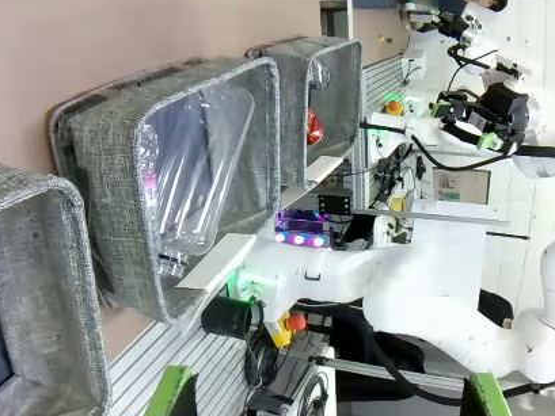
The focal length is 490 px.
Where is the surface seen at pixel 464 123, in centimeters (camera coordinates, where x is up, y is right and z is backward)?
(14.3, 30.4, -76.0)

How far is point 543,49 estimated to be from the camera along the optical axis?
2.737 meters

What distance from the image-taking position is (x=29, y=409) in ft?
1.233

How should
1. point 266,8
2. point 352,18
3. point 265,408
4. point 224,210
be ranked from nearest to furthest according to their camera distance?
point 224,210 → point 266,8 → point 265,408 → point 352,18

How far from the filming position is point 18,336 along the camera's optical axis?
375 millimetres

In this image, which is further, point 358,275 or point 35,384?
point 358,275

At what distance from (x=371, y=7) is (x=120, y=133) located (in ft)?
5.090

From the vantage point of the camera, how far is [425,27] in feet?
8.221

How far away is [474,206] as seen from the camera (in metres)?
2.019

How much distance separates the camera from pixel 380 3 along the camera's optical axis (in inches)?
66.39

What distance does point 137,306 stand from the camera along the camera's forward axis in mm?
464

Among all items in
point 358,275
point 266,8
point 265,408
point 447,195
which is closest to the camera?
point 266,8

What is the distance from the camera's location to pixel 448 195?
2570mm

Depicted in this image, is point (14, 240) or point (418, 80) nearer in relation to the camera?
point (14, 240)

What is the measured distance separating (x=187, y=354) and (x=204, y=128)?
1.580 feet

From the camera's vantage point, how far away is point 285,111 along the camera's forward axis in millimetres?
733

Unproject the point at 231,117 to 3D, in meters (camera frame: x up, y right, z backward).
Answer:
(0.122, -0.062, -0.649)

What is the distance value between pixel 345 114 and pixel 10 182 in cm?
78.7

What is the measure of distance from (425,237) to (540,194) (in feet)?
5.088

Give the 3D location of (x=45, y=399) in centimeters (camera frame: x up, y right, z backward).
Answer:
(-17.1, -21.7, -39.5)

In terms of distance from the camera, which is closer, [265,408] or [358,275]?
[358,275]

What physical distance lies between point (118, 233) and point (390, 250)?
0.673 meters

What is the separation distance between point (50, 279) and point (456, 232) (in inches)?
73.63
